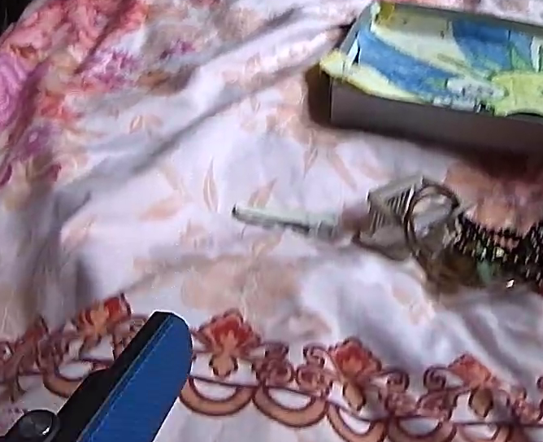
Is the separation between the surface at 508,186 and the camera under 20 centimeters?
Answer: nope
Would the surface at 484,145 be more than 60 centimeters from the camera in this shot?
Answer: nope
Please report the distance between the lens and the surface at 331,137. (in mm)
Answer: Close to 347 millimeters.
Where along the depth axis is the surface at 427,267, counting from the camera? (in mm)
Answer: It's 255 millimeters away.
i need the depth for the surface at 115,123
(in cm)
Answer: Close to 31.7 centimeters.
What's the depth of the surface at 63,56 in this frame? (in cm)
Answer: 39.7 centimeters, roughly.
